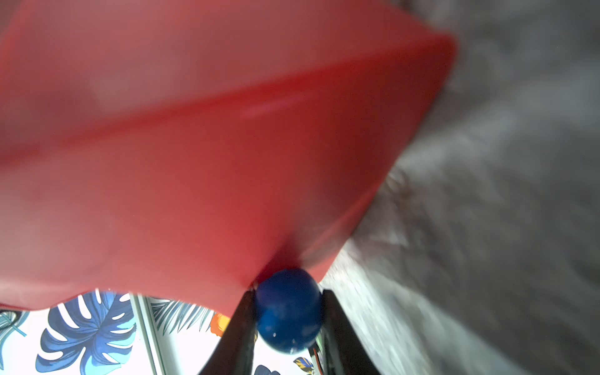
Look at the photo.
1. Give the depth of the bottom knob @ [288, 309] relative to the camera. Answer in centimetres. Format: JSON
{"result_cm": 7.7}
2. which one closer to camera, pixel [347, 258] or pixel [379, 211]? Format: JSON
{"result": "pixel [379, 211]"}
3. Camera-to-pixel [85, 333] range (centimetres)? Format: JSON
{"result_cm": 54.0}
